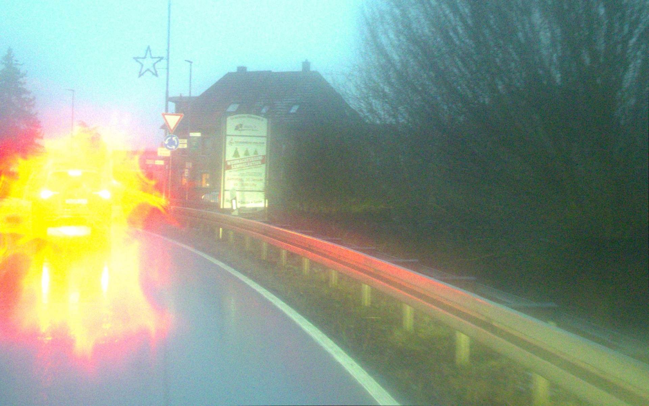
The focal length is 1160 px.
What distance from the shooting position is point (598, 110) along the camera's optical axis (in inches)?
528

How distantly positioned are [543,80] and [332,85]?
15828 mm

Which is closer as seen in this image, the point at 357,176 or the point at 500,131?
the point at 500,131

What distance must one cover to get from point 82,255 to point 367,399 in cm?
2092

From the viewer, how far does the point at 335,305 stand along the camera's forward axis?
14001 mm

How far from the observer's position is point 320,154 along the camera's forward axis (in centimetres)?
2294

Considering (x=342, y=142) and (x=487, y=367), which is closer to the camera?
(x=487, y=367)

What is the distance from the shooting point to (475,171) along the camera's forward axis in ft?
48.2

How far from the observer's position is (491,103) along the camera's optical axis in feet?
45.6

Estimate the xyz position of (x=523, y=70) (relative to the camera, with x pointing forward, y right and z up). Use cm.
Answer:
(1356, 236, 149)

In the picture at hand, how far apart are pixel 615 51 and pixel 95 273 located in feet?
54.2

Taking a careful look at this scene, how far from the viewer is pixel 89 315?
28154mm

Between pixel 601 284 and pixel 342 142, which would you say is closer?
pixel 601 284

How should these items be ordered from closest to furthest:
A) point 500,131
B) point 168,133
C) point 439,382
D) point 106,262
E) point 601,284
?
point 439,382 → point 500,131 → point 601,284 → point 106,262 → point 168,133

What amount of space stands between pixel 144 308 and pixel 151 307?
10.5 inches

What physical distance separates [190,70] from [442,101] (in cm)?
2797

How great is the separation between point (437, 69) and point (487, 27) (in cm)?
206

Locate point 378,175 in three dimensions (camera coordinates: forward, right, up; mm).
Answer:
(22681, 1106, 449)

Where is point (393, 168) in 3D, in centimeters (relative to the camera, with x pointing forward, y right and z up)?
(2288, 141, 60)

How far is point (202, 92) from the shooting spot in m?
42.3

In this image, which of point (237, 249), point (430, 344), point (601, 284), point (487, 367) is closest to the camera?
point (487, 367)

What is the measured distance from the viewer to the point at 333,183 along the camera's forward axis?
78.5ft

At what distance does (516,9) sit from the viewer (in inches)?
563
